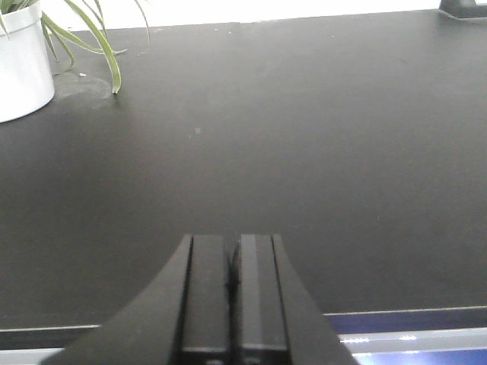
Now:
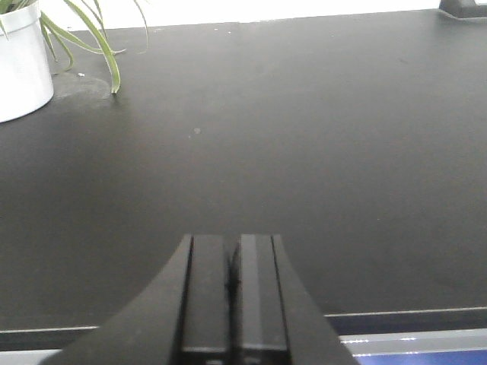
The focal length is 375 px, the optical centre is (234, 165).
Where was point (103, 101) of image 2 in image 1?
[104, 101]
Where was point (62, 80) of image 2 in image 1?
[63, 80]
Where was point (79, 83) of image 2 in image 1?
[80, 83]
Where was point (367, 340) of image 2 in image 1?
[367, 339]
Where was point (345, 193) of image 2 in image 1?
[345, 193]
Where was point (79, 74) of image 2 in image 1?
[80, 74]
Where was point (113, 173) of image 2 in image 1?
[114, 173]
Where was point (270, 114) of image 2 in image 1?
[271, 114]
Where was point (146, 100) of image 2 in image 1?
[147, 100]
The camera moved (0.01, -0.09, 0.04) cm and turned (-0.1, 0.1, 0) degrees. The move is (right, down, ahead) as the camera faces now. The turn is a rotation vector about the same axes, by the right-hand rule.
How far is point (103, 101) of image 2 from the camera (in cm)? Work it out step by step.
Same point in image 1: (104, 101)
Lens distortion: small
With the camera's turn undone = (104, 101) rotated by (0.1, -0.1, 0) degrees = (103, 100)
Disparity in y = 100 − 101 = -1 px, too small to triangulate
Depth by eye ≈ 53.7 cm
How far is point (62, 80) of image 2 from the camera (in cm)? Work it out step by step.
Same point in image 1: (63, 80)
Lens distortion: small
With the camera's turn undone = (63, 80) rotated by (0.1, -0.1, 0) degrees = (62, 79)
Disparity in y = 79 − 80 = -1 px, too small to triangulate
Depth by eye ≈ 62.2 cm
